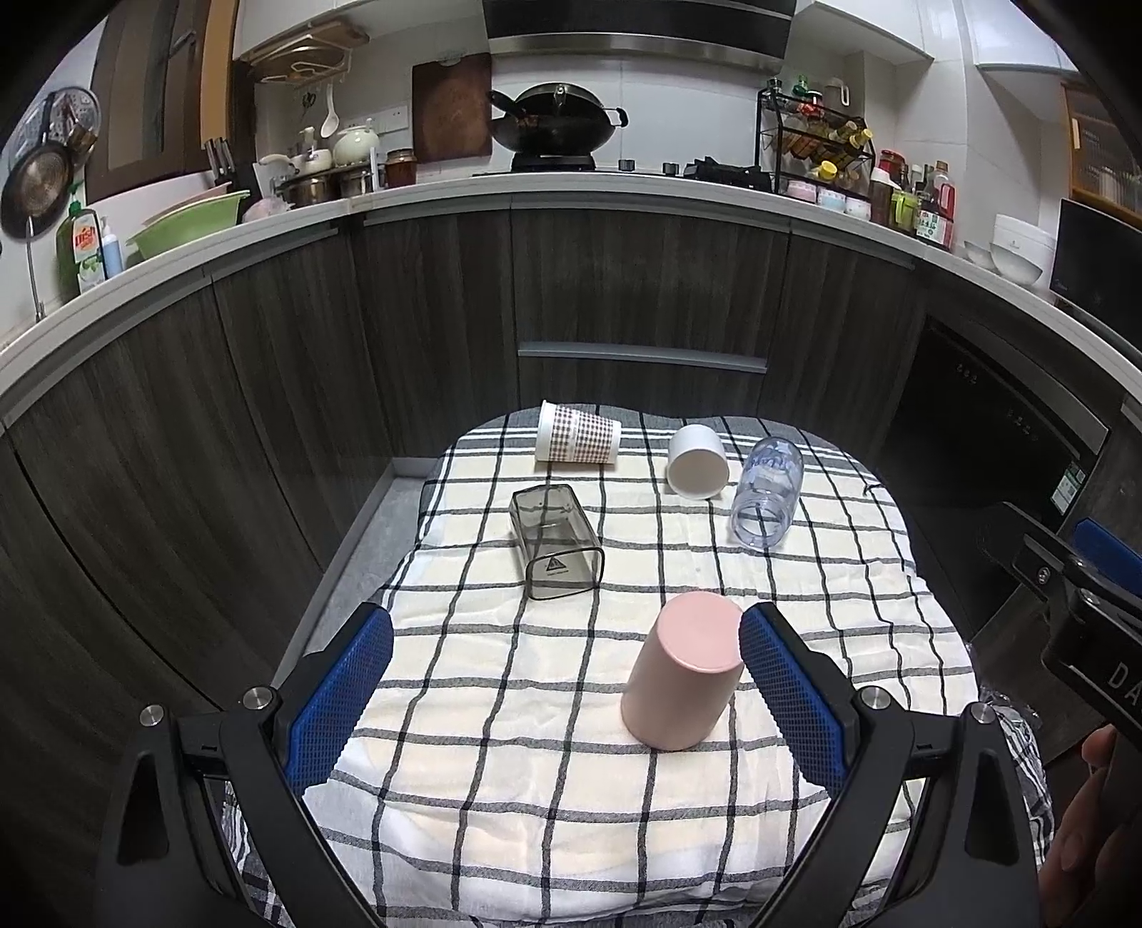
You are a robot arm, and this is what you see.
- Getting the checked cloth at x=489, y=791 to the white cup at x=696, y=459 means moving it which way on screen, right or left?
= right
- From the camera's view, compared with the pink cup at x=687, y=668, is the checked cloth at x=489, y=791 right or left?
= left
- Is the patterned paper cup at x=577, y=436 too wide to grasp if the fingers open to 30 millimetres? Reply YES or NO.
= YES.
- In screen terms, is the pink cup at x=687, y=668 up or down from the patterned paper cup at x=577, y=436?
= down
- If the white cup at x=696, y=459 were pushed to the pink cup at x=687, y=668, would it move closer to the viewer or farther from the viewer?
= closer
